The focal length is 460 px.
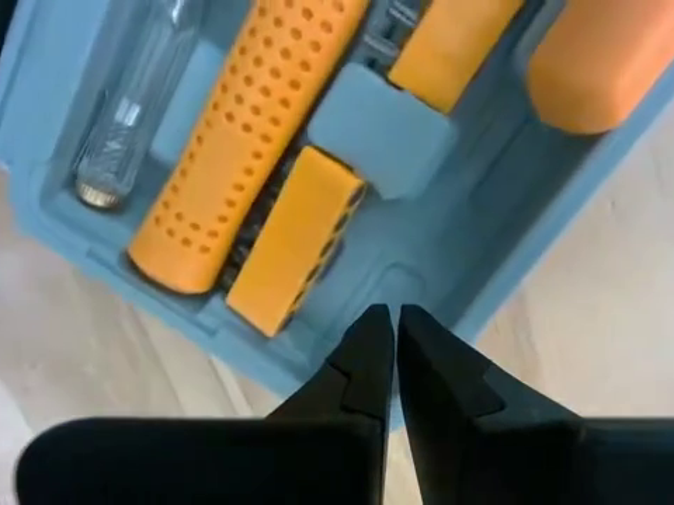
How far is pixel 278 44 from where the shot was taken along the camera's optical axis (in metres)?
0.106

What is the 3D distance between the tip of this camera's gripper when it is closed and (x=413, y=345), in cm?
2.5

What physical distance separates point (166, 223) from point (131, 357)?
0.224 ft

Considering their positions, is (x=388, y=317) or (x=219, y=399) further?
(x=219, y=399)

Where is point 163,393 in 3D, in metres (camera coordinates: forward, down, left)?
(0.166, 0.050, 0.061)

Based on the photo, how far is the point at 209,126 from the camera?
0.113m

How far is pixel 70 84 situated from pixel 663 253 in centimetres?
16.0

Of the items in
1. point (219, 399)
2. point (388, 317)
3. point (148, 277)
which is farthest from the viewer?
point (219, 399)

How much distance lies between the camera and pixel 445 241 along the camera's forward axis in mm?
124

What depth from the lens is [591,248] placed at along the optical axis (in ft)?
0.402

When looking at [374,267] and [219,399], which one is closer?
[374,267]

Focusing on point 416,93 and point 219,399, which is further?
point 219,399

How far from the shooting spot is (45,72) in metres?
0.117

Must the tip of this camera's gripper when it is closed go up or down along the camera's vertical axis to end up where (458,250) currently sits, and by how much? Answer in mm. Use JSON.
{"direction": "up", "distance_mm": 19}

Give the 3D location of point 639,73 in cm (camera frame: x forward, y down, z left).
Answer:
(8.4, -3.5, -5.8)

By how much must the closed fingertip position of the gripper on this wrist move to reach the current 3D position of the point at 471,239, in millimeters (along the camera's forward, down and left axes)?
(13, -22, -19)

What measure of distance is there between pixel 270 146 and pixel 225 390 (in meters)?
0.090

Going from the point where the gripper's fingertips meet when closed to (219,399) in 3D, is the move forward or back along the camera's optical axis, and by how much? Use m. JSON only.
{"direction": "forward", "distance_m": 0.054}

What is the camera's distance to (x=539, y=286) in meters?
0.128

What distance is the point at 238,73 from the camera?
0.109 metres

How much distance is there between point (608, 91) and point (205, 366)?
0.141m

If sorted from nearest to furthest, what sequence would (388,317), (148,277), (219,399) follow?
(388,317) → (148,277) → (219,399)

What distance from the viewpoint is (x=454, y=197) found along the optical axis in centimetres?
12.0

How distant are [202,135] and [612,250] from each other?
0.369ft

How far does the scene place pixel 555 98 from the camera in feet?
0.300

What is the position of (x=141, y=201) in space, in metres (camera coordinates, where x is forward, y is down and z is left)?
(0.135, -0.015, 0.056)

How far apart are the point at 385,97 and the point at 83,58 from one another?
2.92 inches
